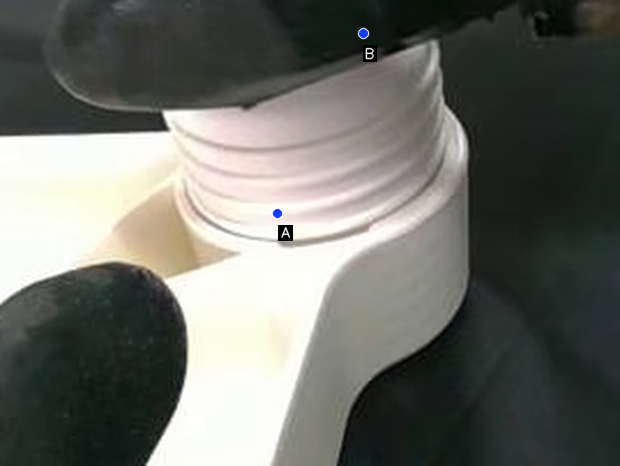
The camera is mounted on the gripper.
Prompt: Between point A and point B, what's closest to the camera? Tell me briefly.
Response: Point B is closest.

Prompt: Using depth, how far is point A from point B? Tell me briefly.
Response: I get 6.1 centimetres.

